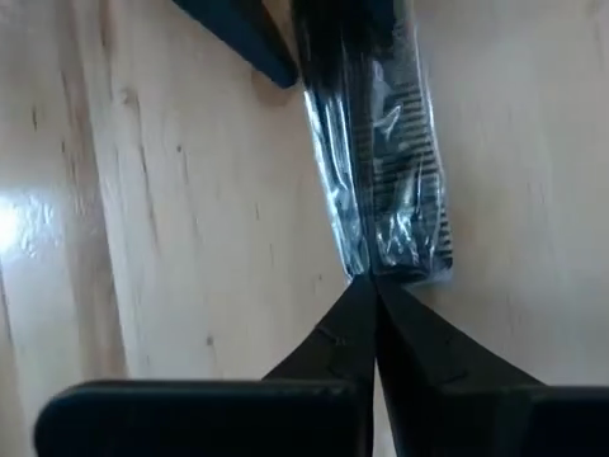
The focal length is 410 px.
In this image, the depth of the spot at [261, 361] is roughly 0.093 m.
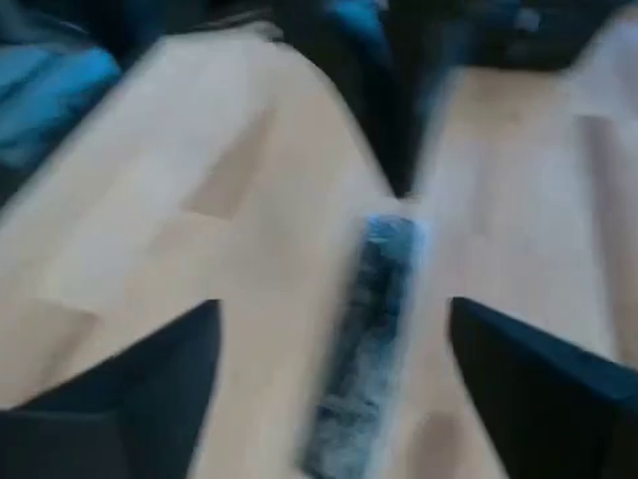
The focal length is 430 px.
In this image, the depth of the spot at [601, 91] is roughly 0.294 m.
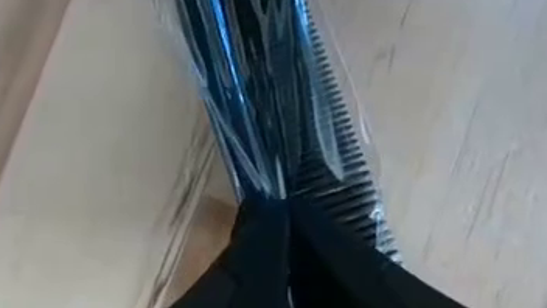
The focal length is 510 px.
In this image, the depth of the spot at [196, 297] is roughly 0.065 m.
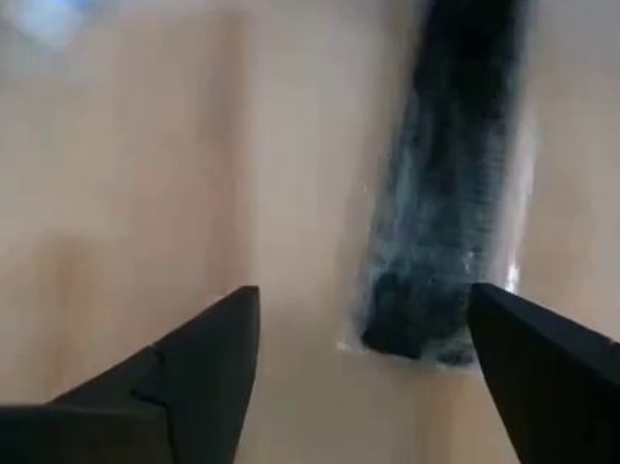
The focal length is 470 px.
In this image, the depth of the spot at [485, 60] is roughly 0.120 m.
